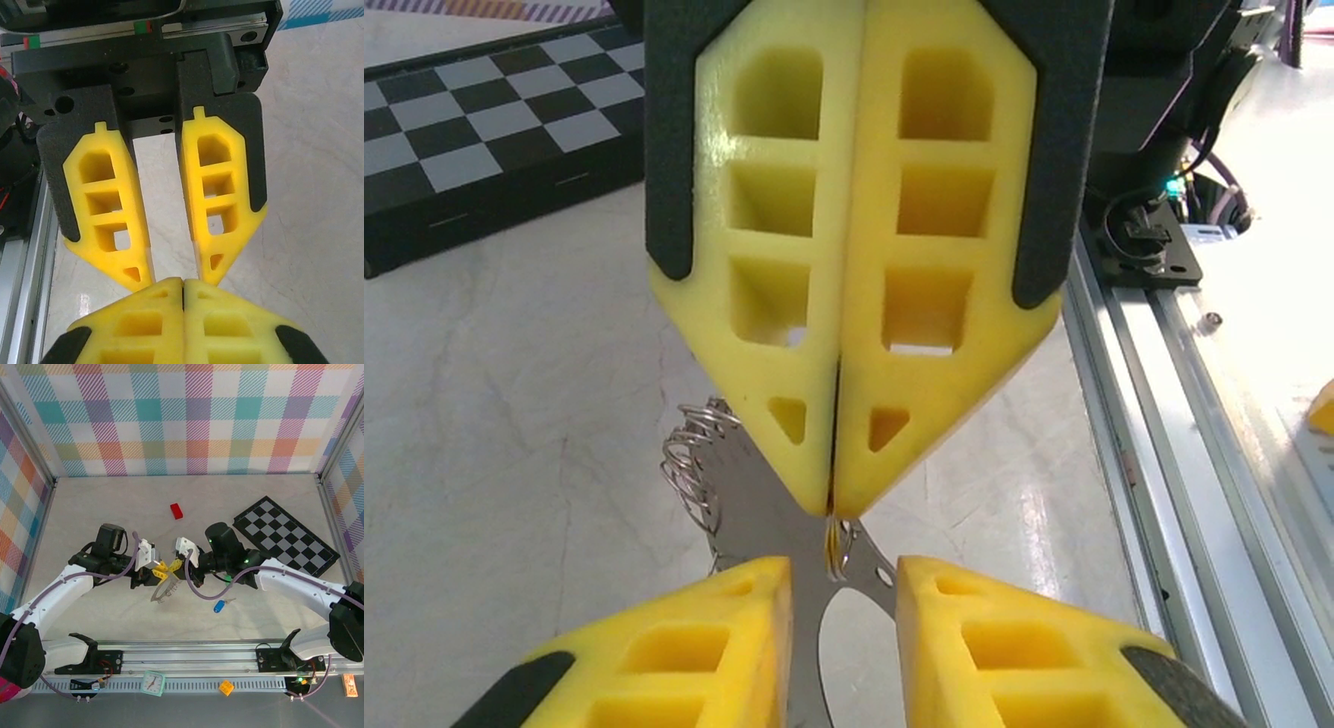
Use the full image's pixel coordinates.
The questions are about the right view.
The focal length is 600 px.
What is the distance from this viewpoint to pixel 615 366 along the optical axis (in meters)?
0.334

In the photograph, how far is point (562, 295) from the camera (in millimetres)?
366

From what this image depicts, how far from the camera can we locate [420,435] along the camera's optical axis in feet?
0.987

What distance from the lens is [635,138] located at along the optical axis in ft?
1.347

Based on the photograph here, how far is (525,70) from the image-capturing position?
0.453 meters

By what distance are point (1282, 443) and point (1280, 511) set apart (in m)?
0.045

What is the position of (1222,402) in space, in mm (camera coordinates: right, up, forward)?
(220, -21, 339)

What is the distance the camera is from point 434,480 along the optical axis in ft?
0.940

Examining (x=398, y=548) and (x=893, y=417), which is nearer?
(x=893, y=417)

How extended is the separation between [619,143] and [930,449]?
0.404 metres

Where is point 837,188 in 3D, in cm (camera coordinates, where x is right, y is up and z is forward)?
(0.0, 2.0, 6.8)

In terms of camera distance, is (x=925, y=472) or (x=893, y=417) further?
(x=925, y=472)

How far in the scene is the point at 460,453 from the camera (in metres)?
0.296

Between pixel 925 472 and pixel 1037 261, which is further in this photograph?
pixel 925 472

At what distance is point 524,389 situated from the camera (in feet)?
1.054

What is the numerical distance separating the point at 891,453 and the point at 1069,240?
0.032 m

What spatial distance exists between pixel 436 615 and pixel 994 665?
0.875ft

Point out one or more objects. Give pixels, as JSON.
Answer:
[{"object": "keyring", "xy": [762, 531]}]
